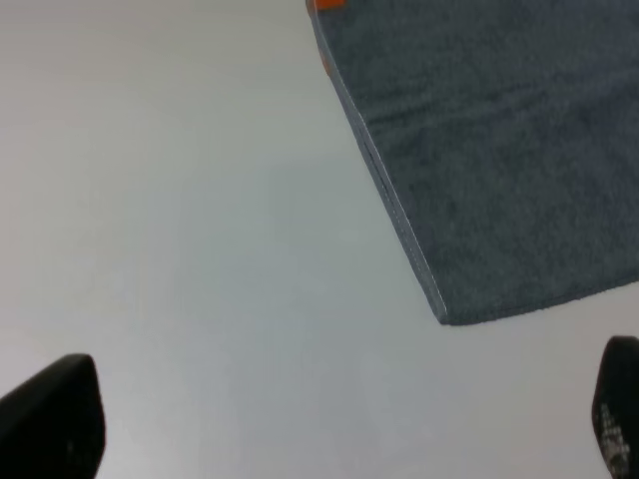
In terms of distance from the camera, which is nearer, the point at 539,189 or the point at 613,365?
the point at 613,365

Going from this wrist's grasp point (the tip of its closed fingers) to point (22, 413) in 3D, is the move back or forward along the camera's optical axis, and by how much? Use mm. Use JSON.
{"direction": "back", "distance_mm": 27}

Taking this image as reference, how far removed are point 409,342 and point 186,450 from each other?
5.73 inches

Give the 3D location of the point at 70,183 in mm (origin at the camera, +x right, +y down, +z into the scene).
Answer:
(-169, -40, 408)

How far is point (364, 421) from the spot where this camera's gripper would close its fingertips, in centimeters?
23.8

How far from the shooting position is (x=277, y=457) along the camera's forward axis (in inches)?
12.89

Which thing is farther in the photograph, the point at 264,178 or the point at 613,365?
the point at 264,178

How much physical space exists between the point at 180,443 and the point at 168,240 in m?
0.127

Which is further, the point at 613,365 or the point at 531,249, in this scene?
the point at 531,249

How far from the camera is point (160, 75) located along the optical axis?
1.496ft

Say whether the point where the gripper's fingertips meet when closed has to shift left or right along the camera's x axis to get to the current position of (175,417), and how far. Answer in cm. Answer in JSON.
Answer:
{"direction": "left", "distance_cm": 8.5}

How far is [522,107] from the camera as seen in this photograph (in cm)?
43.4

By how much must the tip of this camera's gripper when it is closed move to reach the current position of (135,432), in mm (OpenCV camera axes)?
(-105, 72, 205)

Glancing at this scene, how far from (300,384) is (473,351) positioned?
0.365 ft

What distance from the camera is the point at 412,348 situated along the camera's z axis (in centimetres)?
37.6

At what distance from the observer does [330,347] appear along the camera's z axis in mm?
362

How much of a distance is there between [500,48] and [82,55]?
0.317 meters

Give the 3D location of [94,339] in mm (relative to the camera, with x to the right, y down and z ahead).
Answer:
(-133, 56, 355)

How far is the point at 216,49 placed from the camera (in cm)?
47.0

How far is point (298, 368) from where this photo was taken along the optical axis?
352 mm

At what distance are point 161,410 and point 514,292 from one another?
22.7 centimetres

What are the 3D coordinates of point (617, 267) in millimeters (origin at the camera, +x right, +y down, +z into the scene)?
(187, 16, 389)

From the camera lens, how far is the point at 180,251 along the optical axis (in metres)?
0.384

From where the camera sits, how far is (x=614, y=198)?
0.404 meters

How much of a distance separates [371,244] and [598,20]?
0.270 metres
